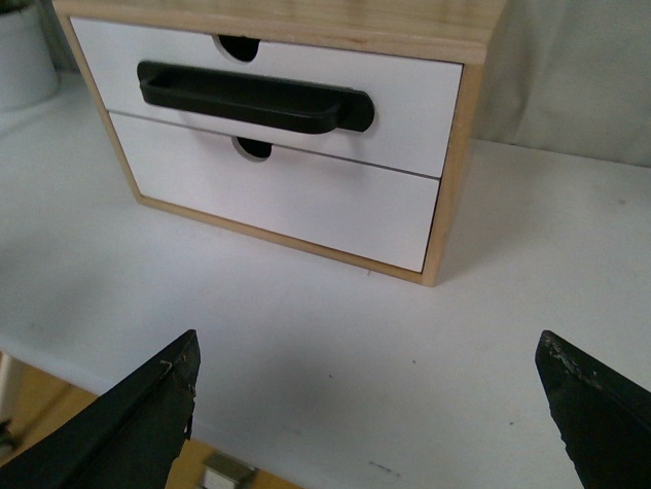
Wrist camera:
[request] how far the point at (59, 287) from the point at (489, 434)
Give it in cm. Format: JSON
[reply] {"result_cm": 39.5}
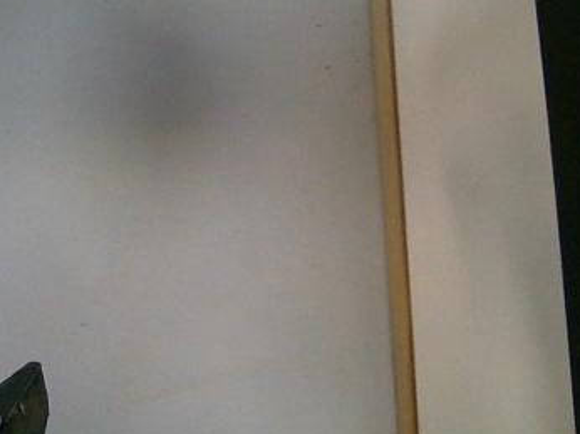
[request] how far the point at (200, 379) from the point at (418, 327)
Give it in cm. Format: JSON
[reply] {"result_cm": 7.8}
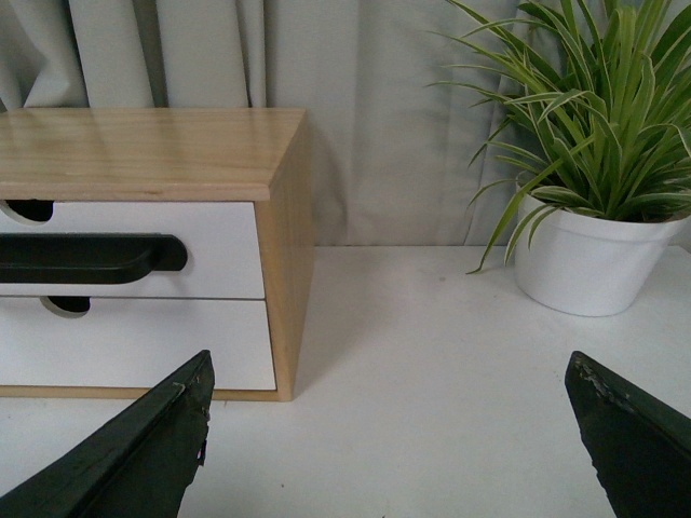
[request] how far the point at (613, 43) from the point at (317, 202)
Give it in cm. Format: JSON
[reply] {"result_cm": 39.4}
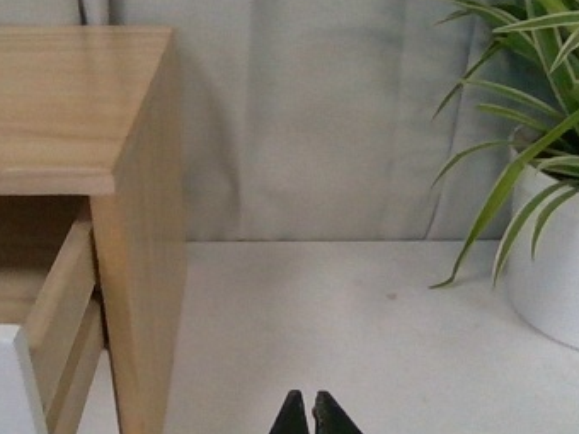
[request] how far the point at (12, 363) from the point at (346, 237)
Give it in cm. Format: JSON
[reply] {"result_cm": 48.3}
